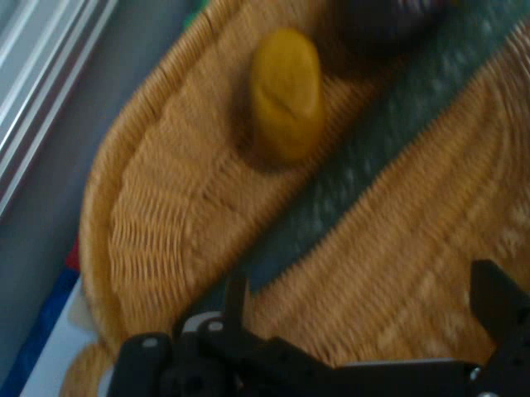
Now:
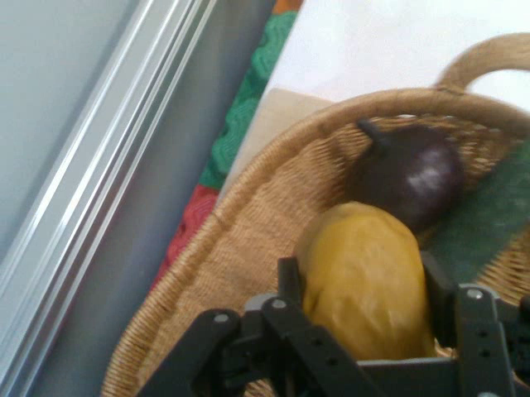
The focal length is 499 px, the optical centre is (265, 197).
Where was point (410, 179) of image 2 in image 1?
out of view
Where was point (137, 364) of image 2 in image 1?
[121, 164]
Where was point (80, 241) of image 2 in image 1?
[47, 88]
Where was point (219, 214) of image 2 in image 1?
[211, 17]
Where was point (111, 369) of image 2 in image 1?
[95, 161]
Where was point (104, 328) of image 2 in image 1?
[65, 201]
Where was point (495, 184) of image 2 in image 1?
out of view
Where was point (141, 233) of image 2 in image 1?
[106, 106]
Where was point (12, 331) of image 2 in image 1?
out of view
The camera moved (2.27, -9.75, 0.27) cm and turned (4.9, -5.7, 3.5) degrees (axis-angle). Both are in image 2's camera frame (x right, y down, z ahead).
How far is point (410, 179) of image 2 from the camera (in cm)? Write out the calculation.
Match in image 1: out of view, so can't triangulate
Depth by eye ≈ 31.1 cm
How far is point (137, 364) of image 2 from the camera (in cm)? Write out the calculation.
Match in image 1: (121, 164)
Lens distortion: small
Corrected for the turn = (121, 164) rotated by (-4.9, 5.7, -3.5) degrees = (173, 214)
Shift in y = 214 − 364 = -150 px
Pixels from centre = 214 − 197 = 17 px
Depth = (focal length × move down − pixels from centre × move ahead) / shift = (499 × (-9.75) − 17 × 0.27) / (-150) = (-4865.25 − 4.59) / (-150) = -4869.84 / (-150) = 32.5 cm
